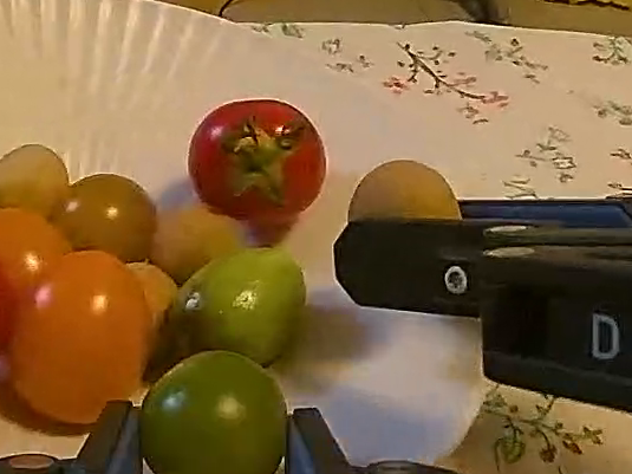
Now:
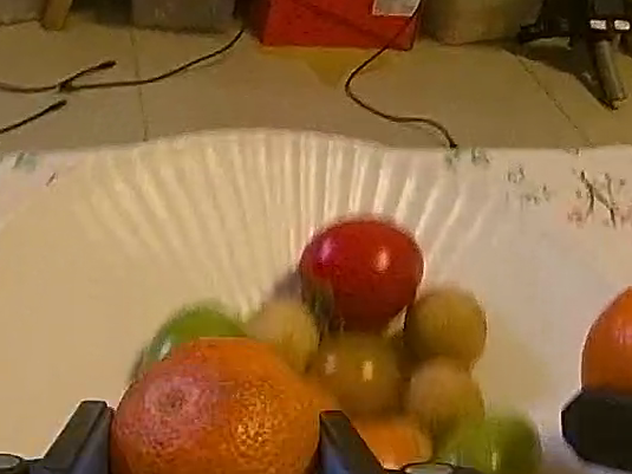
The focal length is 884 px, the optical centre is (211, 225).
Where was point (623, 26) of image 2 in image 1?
out of view
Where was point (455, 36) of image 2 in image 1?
out of view
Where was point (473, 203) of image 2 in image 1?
[257, 51]
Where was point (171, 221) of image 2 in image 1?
out of view
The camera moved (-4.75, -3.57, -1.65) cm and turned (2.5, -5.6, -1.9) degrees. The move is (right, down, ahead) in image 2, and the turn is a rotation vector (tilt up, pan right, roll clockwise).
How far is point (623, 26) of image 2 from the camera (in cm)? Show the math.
In image 1: out of view, so can't triangulate
Estimated depth ≈ 116.9 cm
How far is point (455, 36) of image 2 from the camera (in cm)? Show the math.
In image 1: out of view, so can't triangulate
Estimated depth ≈ 125.7 cm
